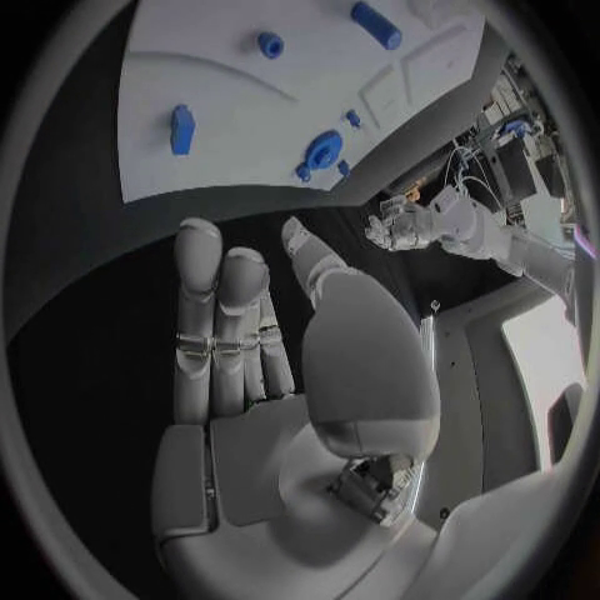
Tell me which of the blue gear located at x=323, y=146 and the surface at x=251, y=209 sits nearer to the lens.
The blue gear located at x=323, y=146.
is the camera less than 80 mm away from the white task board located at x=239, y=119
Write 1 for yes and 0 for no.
0
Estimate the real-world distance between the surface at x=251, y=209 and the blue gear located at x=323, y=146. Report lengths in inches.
6.0 in.
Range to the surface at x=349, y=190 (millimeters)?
461 mm.
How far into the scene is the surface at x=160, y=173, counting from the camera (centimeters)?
11.0 cm.
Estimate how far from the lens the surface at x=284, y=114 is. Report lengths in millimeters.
131 mm.
